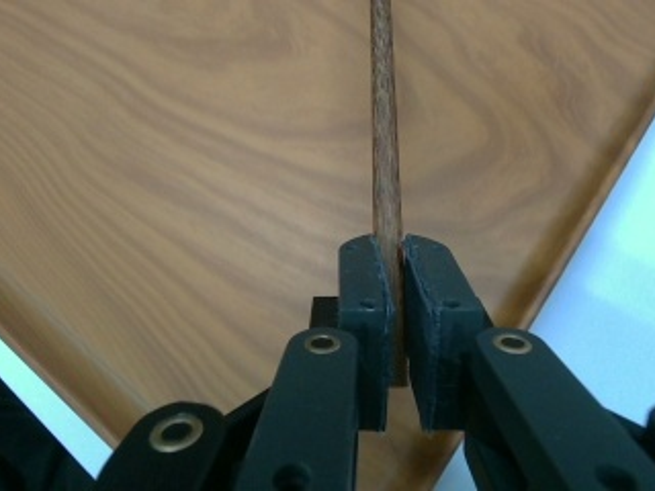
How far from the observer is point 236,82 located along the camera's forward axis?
0.558 ft

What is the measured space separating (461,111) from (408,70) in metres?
0.03

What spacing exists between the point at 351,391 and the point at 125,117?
153 mm

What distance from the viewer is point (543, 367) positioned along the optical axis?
6.2cm

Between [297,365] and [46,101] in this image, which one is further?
[46,101]

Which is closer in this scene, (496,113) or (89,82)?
(496,113)

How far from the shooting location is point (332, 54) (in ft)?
0.56

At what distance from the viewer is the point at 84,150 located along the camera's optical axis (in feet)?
0.55

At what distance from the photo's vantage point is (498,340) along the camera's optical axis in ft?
0.23

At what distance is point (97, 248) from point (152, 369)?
47 mm

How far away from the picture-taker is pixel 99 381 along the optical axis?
139mm

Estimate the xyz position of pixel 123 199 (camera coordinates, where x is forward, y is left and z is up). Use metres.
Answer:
(0.159, 0.071, 0.016)

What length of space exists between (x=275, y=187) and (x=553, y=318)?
0.320 feet

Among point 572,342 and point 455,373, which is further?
point 572,342

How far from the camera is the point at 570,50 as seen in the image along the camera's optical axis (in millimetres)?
157

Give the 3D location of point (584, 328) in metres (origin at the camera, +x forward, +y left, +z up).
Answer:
(0.126, -0.076, -0.024)

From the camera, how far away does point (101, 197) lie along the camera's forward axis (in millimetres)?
160
